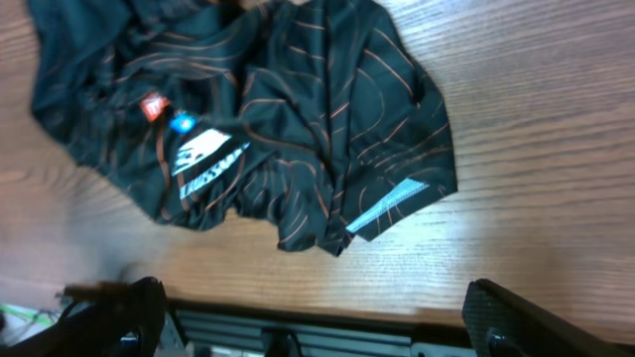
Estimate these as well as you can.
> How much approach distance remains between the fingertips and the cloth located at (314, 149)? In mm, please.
about 180mm
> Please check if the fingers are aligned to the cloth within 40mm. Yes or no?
yes
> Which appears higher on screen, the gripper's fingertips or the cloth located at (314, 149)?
the cloth located at (314, 149)
